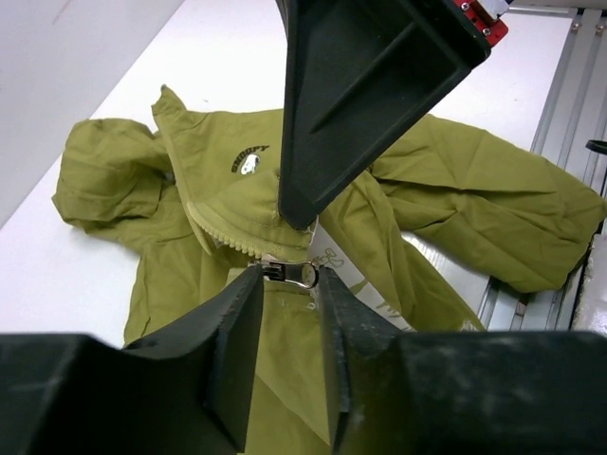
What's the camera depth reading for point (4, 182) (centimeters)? 58.2 centimeters
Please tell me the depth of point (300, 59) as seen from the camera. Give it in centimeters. 13.1 centimeters
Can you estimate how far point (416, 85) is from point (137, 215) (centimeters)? 47.5 centimeters
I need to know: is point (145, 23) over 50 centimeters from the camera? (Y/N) Y
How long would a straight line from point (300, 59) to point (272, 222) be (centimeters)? 6.3 centimeters
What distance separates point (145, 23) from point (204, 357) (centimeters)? 81.8 centimeters
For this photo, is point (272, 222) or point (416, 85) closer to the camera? Point (416, 85)
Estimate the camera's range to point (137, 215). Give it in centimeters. 51.6 centimeters
